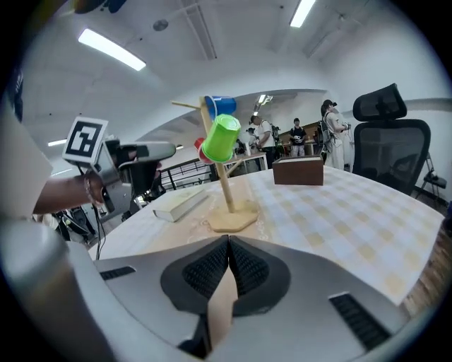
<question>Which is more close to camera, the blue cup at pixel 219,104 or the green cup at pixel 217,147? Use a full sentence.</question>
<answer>For the blue cup at pixel 219,104 versus the green cup at pixel 217,147, closer to the camera is the green cup.</answer>
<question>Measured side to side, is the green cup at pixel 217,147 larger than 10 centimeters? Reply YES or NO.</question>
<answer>NO</answer>
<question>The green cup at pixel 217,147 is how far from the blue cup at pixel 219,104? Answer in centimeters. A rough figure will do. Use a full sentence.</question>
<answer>The actual distance between the blue cup at pixel 219,104 and the green cup at pixel 217,147 is close to 13 centimeters.</answer>
